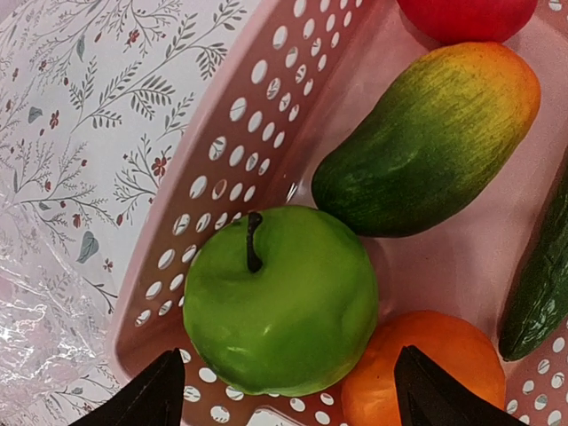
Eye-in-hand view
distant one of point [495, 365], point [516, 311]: point [516, 311]
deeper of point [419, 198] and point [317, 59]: point [317, 59]
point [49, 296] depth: 8.7 inches
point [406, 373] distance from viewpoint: 3.3 inches
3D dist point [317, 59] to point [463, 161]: 3.1 inches
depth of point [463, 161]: 3.7 inches
